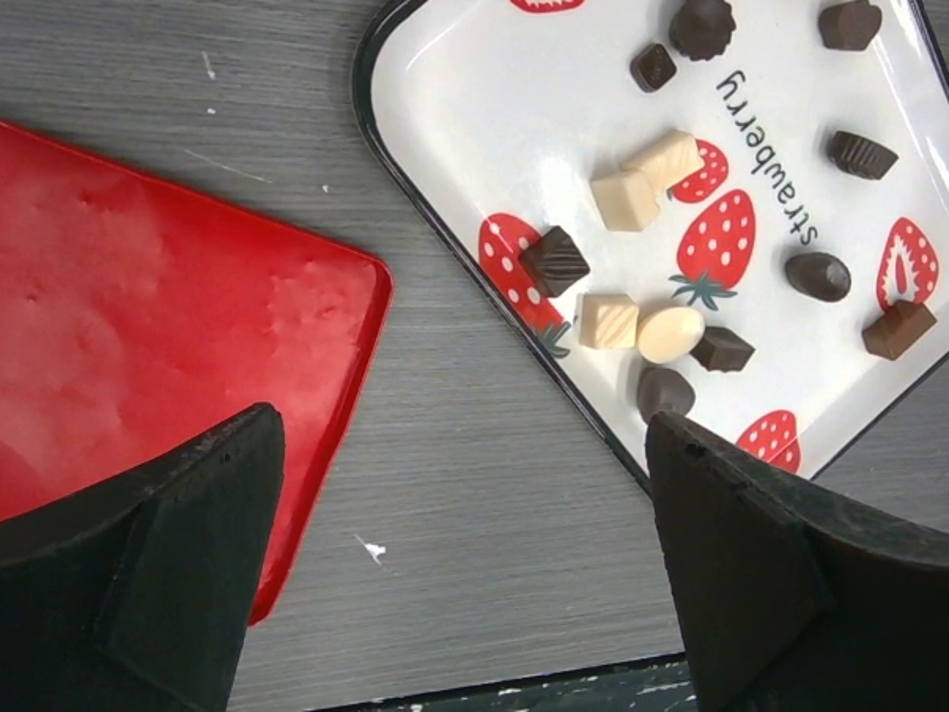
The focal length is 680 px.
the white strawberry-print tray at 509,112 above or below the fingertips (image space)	above
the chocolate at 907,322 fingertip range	0.357 metres
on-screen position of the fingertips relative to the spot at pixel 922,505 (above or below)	above
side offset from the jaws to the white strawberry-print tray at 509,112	right 0.019 metres
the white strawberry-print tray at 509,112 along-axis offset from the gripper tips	0.199 metres
